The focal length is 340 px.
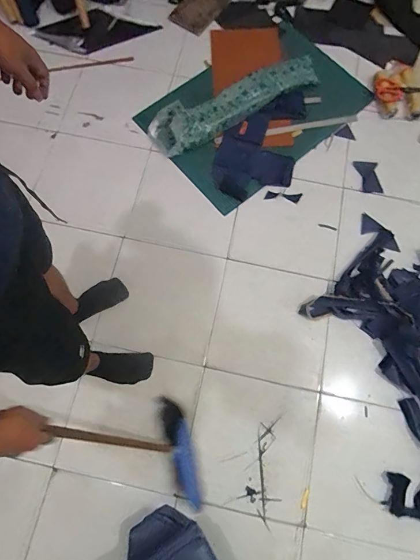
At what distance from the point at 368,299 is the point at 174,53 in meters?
1.33

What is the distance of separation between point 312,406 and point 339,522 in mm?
336

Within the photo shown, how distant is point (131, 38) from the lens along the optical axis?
153.9cm

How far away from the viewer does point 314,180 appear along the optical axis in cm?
137.4

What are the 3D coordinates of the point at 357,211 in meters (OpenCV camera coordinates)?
(0.572, -0.264, 1.331)

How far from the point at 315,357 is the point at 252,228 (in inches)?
20.36

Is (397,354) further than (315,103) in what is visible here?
No

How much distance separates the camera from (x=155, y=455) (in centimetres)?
110.0

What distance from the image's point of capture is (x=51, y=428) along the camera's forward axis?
58.6 cm

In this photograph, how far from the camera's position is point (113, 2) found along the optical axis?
1567mm

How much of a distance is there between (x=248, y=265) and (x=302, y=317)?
0.27m

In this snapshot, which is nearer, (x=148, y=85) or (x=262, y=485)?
(x=262, y=485)

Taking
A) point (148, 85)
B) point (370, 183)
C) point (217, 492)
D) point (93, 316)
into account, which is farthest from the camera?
point (148, 85)

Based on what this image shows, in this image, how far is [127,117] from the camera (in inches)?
56.16

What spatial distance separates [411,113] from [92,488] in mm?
1808

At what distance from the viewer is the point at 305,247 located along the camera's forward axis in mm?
1292

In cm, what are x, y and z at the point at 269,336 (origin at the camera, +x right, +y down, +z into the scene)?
(21.0, 20.0, 121.1)

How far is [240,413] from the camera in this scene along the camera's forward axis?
3.737 ft

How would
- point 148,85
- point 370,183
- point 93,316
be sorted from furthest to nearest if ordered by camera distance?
point 148,85, point 370,183, point 93,316

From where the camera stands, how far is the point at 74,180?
1.38m

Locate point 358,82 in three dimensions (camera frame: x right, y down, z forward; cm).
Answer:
(63.2, -83.8, 146.5)

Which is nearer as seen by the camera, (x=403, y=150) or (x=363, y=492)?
(x=363, y=492)

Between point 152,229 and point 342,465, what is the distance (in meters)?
1.04
